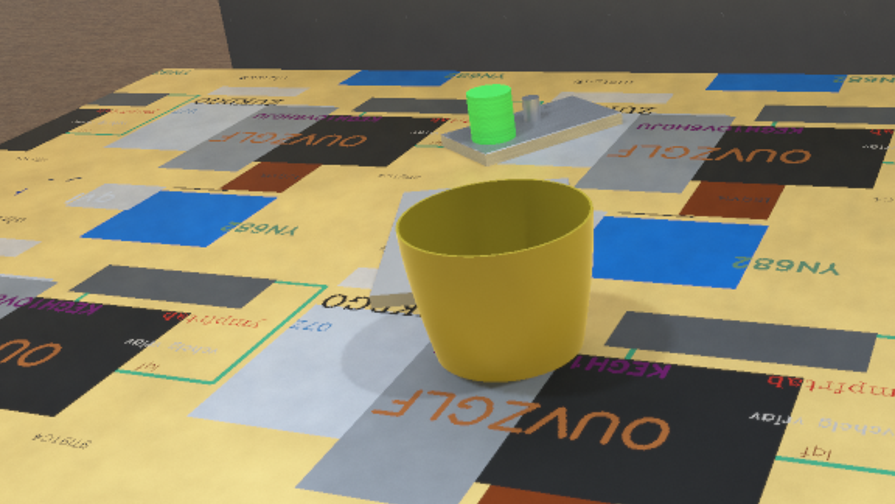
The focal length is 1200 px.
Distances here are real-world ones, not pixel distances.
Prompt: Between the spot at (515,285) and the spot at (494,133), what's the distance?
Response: 356mm

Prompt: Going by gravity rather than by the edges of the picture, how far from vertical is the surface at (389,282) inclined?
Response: 90 deg

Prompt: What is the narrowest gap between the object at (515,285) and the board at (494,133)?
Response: 239mm

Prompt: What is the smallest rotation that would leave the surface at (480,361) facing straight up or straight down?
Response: 78 deg

